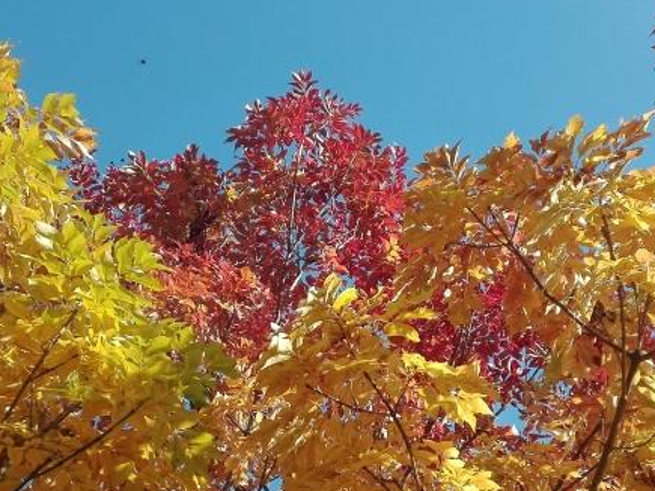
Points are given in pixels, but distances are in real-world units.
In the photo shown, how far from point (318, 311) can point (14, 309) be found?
112 centimetres

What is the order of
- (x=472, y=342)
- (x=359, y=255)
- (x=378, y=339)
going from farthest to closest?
(x=359, y=255)
(x=472, y=342)
(x=378, y=339)

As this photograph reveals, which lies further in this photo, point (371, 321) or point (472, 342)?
point (472, 342)

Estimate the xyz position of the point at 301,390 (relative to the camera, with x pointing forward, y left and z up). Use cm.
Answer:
(343, 10, -57)

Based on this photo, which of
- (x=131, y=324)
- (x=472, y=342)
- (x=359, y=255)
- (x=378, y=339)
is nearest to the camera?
(x=131, y=324)

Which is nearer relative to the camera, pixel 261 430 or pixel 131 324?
pixel 131 324

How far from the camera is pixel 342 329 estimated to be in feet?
11.1

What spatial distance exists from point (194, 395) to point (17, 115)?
4.23ft

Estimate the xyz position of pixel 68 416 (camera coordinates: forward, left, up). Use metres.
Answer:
(3.03, 0.90, -0.59)

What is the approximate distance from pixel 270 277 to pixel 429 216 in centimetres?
357

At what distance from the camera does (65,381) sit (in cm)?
290

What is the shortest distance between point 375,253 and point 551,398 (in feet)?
8.40

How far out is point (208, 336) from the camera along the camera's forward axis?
6177 mm

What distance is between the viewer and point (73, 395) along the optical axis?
9.01ft

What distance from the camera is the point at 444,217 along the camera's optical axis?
3938mm

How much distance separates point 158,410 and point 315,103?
594 cm

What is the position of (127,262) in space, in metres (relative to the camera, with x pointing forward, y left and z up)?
(2.88, 0.66, -0.06)

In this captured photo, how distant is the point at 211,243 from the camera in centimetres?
807

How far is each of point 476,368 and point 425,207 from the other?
2.75 feet

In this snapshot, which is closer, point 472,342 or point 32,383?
point 32,383

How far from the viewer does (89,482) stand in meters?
3.03

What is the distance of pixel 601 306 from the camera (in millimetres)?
4037

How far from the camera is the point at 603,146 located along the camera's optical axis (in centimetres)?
367
